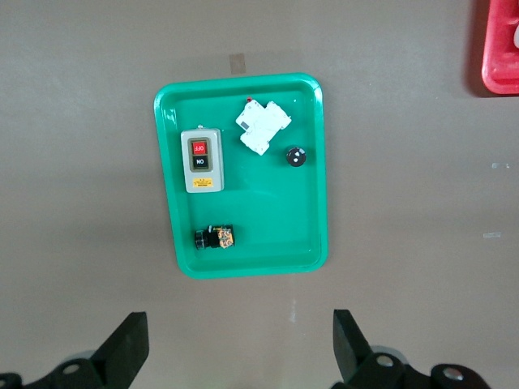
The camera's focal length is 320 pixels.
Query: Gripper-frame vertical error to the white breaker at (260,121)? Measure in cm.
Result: Up 15 cm
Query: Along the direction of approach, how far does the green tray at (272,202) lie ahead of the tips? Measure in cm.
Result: 39 cm
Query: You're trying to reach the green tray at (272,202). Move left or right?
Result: Right
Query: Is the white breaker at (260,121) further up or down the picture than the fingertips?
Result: Up
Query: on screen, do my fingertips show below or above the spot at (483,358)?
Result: Above
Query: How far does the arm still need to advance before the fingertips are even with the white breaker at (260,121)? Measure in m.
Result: 0.34 m
